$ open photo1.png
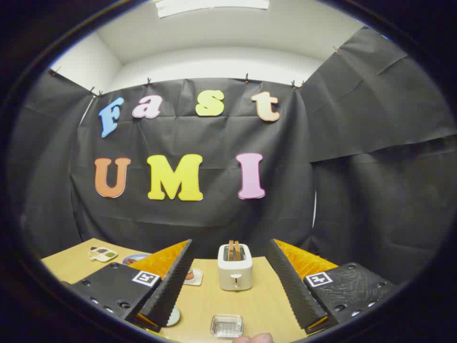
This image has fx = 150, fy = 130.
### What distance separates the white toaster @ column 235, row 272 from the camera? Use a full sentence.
Along the camera's viewing axis, the white toaster @ column 235, row 272 is 38.8cm out.

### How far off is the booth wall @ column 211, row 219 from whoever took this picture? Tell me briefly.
The booth wall @ column 211, row 219 sits 80.7cm from the camera.

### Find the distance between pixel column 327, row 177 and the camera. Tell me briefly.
Pixel column 327, row 177 is at a depth of 70.0cm.

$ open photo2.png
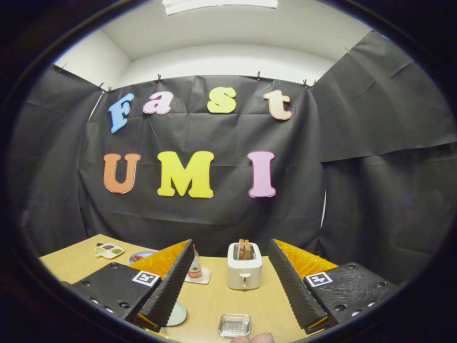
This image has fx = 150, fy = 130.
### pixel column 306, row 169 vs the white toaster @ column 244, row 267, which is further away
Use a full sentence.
Measured from the camera, the farther of pixel column 306, row 169 and the white toaster @ column 244, row 267 is pixel column 306, row 169.

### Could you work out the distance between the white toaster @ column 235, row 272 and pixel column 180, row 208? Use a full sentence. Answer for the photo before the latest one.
The real-world distance between the white toaster @ column 235, row 272 and pixel column 180, row 208 is approximately 52.5cm.

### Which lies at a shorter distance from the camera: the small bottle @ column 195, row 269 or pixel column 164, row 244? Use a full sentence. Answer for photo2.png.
Of pixel column 164, row 244 and the small bottle @ column 195, row 269, the one nearer the lens is the small bottle @ column 195, row 269.

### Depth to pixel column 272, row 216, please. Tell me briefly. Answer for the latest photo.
Measured from the camera, pixel column 272, row 216 is 83.5cm away.

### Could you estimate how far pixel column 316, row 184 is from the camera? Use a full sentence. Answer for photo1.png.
Relative to the camera, pixel column 316, row 184 sits at a depth of 80.0cm.

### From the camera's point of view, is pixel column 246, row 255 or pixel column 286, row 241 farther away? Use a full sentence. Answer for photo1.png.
Of pixel column 286, row 241 and pixel column 246, row 255, the more distant from the viewpoint is pixel column 286, row 241.

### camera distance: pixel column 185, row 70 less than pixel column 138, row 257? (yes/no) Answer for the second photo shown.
no

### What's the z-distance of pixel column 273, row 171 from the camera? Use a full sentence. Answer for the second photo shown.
Relative to the camera, pixel column 273, row 171 sits at a depth of 84.4cm.

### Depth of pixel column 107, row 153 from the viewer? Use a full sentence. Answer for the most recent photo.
The camera sees pixel column 107, row 153 at a depth of 80.3cm.

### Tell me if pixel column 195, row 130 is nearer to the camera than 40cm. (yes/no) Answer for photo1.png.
no

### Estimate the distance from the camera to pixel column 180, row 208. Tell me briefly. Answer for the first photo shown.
Measured from the camera, pixel column 180, row 208 is 80.5cm away.

